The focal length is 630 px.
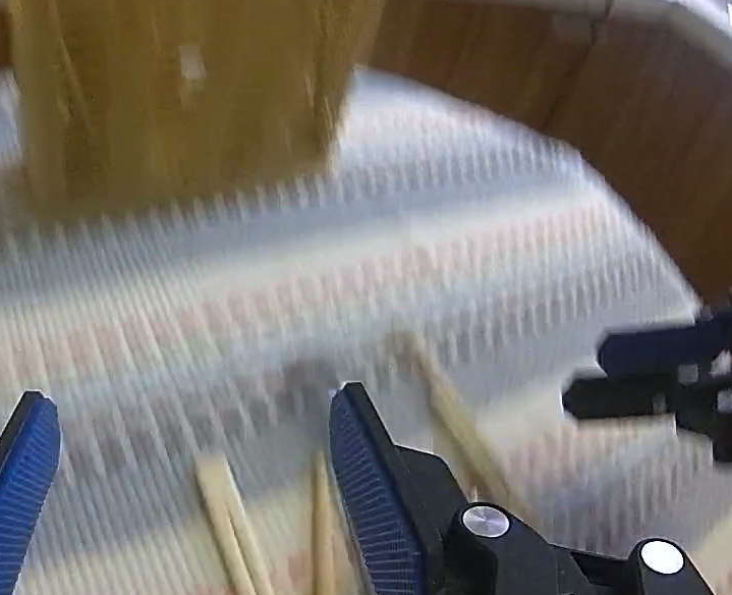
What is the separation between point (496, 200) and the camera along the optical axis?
0.43 m

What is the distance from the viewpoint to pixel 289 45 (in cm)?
28.8

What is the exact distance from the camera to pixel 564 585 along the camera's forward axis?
80 mm

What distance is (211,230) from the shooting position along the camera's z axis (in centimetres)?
33.0

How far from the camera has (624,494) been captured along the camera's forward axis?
0.986 feet

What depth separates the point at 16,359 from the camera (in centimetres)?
24.3

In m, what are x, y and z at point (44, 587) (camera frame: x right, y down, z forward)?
(-0.110, 0.110, 0.190)

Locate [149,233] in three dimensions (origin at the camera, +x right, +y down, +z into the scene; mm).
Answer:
(-114, -33, 315)

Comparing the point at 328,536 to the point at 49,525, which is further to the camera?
the point at 328,536

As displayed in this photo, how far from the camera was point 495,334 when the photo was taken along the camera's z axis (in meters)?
0.34

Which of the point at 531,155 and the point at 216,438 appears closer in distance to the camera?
the point at 216,438

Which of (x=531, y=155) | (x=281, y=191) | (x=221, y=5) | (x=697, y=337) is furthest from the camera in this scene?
(x=531, y=155)

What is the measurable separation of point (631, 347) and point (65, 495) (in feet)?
0.77

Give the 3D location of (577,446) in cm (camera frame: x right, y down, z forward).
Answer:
(11.4, 7.8, 31.2)

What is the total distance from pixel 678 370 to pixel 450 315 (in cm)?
16.0

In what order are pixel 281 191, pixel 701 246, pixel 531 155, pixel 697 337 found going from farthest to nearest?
pixel 701 246
pixel 531 155
pixel 281 191
pixel 697 337

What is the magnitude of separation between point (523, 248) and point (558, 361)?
0.291 ft

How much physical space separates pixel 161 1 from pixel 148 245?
129 mm

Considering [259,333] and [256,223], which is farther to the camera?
[256,223]

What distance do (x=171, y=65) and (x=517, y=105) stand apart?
2.145 feet

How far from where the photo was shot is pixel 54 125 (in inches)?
9.99

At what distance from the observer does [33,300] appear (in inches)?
10.45

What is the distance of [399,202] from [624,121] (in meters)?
0.80
